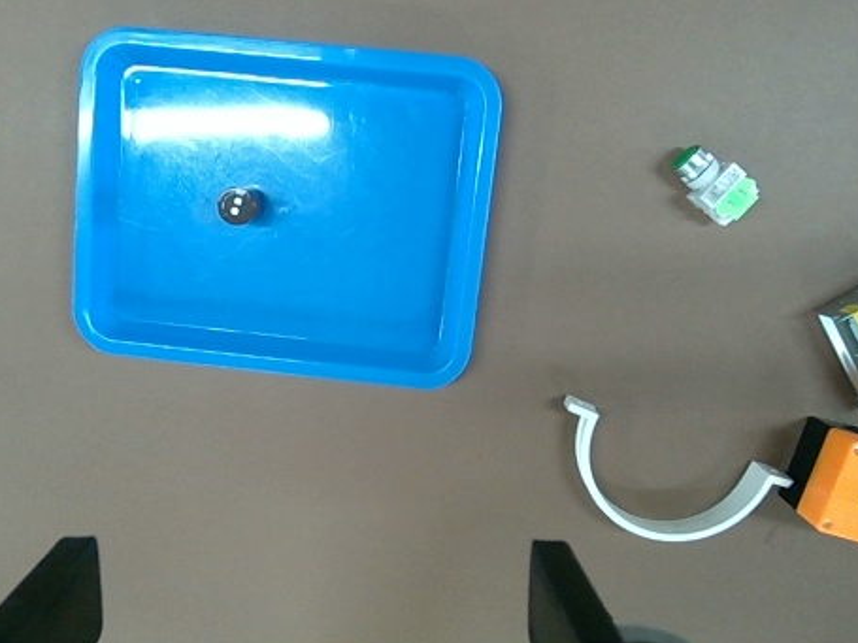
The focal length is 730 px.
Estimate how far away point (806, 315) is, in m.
0.60
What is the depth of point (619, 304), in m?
0.61
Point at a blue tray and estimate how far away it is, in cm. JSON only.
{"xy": [351, 155], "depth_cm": 60.0}
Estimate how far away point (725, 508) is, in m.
0.62
